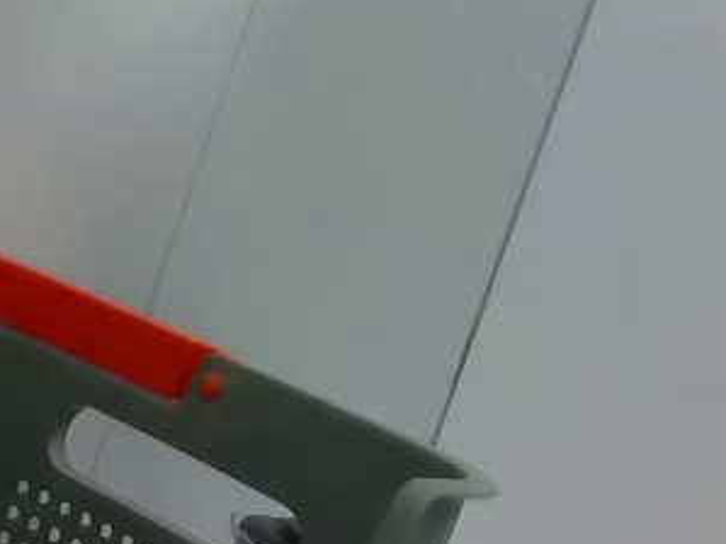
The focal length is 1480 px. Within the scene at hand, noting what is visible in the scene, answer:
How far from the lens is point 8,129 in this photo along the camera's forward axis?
592mm

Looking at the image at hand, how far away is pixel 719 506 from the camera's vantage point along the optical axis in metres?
0.96

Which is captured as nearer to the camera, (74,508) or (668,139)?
(74,508)

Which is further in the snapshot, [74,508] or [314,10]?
[314,10]

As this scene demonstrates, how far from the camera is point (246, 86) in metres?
0.72

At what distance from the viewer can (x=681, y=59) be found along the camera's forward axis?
0.97 meters

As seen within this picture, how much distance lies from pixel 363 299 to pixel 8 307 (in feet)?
1.16

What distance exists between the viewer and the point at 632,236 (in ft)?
3.21

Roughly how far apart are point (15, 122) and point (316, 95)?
215mm

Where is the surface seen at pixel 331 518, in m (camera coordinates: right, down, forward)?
(-0.010, 0.078, 0.475)

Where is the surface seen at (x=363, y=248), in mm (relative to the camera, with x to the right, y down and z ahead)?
(0, -13, 857)

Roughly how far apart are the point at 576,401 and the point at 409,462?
54.1 cm

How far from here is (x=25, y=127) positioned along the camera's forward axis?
60.0 centimetres

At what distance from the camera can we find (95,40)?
24.40 inches

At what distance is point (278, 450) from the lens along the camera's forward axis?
49.2 cm

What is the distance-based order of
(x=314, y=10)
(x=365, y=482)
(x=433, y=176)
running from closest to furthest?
(x=365, y=482) < (x=314, y=10) < (x=433, y=176)

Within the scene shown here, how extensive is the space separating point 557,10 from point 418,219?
0.18 meters

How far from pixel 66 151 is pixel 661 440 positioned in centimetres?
49.3

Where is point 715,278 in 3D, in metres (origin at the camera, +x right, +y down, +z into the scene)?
(0.219, 0.003, 0.960)

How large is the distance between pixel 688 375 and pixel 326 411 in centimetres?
52.6

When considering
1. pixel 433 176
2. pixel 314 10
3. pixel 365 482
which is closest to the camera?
pixel 365 482

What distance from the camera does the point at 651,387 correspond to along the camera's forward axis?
0.97 metres

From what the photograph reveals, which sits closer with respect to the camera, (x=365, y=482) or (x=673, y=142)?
(x=365, y=482)
